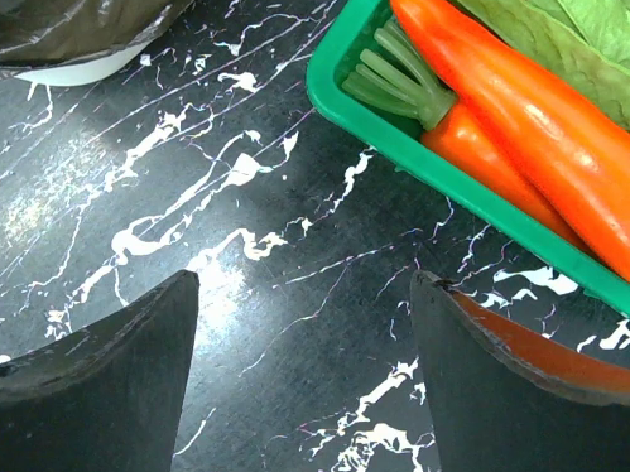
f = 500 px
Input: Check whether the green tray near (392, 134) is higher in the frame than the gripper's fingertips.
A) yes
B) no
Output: A) yes
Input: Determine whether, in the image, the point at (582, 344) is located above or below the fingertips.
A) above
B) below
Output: B) below
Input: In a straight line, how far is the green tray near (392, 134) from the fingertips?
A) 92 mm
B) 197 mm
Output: A) 92 mm
